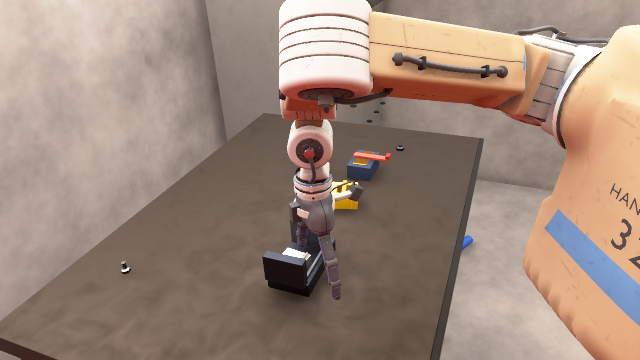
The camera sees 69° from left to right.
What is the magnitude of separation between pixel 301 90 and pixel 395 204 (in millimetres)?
661

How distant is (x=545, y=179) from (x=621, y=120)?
2.295 m

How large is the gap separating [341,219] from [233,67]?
4.184 ft

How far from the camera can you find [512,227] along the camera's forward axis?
2.272 metres

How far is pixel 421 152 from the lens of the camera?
1266mm

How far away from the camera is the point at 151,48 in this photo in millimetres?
1781

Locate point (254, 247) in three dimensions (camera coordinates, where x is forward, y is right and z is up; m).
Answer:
(0.937, -0.133, -0.137)

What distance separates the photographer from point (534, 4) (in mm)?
2148

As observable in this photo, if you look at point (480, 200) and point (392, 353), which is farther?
point (480, 200)

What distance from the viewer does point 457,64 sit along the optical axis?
46.3 centimetres

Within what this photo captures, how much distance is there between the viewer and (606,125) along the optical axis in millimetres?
454

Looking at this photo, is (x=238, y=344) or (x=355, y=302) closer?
(x=238, y=344)

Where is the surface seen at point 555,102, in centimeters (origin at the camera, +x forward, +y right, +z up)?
(49.7, 25.3, 8.3)

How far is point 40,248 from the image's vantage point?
1461 millimetres

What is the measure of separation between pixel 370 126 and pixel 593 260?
3.265 feet

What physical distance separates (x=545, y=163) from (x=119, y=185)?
210.6 centimetres

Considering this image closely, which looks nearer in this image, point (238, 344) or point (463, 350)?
point (238, 344)

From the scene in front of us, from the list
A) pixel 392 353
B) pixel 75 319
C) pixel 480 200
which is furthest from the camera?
pixel 480 200

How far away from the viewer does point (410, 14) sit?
93.38 inches

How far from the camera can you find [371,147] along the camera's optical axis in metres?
1.305

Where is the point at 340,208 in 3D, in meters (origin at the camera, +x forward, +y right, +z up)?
(1.043, 0.046, -0.064)

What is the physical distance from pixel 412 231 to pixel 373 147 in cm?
39.9

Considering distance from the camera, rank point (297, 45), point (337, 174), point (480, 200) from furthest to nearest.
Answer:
1. point (480, 200)
2. point (337, 174)
3. point (297, 45)
